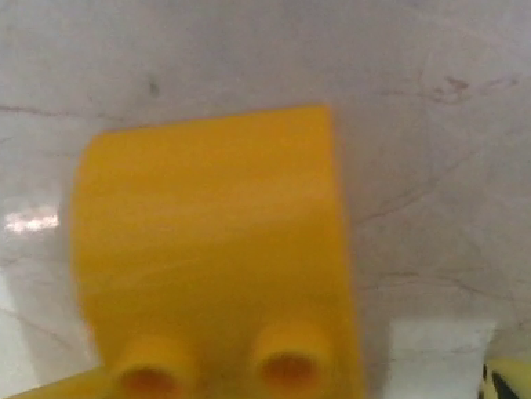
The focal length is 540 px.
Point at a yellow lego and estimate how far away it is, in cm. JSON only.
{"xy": [210, 234], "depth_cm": 6.3}
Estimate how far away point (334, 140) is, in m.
0.07
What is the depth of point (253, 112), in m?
0.07
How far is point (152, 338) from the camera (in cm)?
6.8
